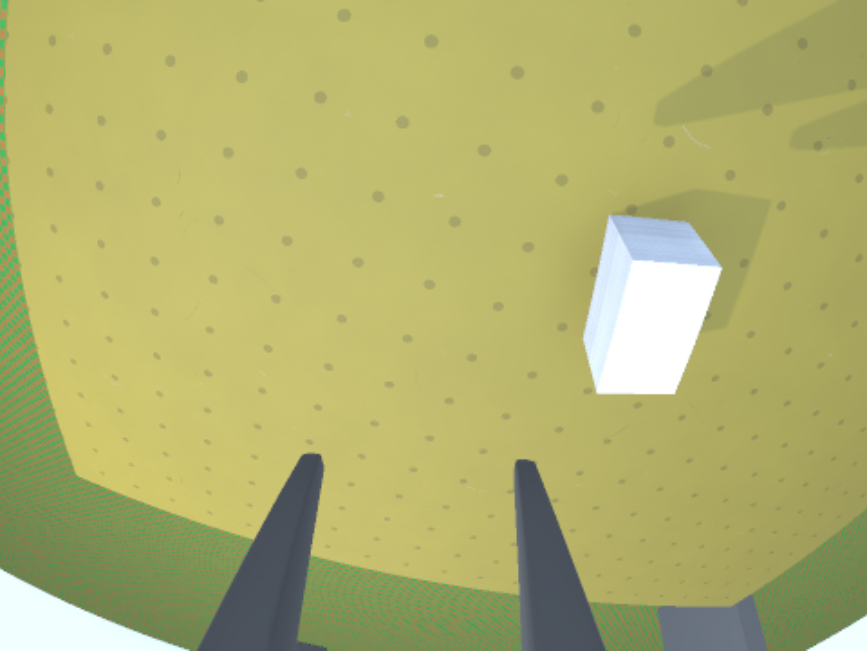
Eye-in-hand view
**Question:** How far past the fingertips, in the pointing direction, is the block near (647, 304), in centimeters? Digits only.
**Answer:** 9.5

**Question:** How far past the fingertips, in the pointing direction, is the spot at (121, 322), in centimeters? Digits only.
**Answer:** 14.3

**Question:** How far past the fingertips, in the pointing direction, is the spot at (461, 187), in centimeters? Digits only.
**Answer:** 14.1

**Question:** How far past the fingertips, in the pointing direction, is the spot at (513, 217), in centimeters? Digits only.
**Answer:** 14.0

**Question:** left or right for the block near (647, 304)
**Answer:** right

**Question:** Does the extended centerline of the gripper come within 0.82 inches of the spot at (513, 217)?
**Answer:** no

